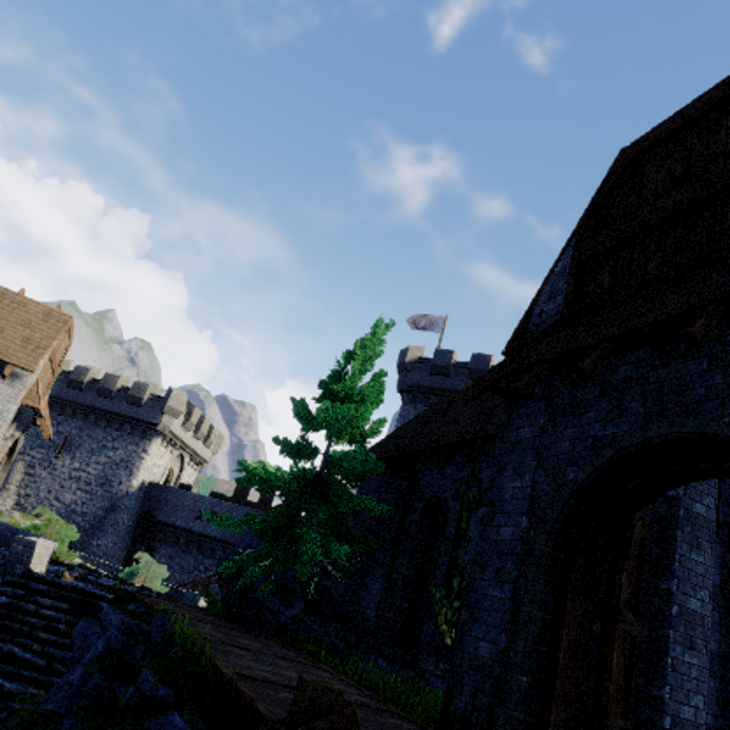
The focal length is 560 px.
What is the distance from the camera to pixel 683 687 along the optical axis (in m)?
7.90

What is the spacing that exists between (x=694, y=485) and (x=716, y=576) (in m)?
5.83

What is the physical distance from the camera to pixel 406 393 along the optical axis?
38534mm

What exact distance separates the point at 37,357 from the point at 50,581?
1213 centimetres

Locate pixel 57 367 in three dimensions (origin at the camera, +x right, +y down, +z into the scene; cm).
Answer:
(-1431, 18, 2621)

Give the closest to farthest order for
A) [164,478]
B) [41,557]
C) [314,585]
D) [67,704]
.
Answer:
[67,704]
[41,557]
[314,585]
[164,478]

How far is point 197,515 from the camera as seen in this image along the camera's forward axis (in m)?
40.0

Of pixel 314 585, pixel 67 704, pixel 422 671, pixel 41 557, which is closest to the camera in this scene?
pixel 67 704

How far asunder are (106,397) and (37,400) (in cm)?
2182

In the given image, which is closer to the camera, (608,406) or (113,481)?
(608,406)

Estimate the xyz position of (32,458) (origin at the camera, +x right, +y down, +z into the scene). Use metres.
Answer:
(-24.67, 7.06, 41.68)

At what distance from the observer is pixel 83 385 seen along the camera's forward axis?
43.0 m

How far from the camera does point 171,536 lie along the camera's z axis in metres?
40.3

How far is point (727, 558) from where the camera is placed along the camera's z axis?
521 inches

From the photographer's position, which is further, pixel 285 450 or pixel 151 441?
pixel 151 441

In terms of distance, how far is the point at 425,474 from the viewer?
54.0ft

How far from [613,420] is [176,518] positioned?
3876 cm

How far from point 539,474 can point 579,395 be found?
47.4 inches

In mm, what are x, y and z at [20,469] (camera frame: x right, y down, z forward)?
(-25331, 7764, 41256)

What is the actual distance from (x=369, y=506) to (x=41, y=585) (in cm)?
786

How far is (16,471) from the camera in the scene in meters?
41.2

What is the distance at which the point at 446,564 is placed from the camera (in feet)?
44.9

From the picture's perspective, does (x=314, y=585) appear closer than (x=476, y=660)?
No
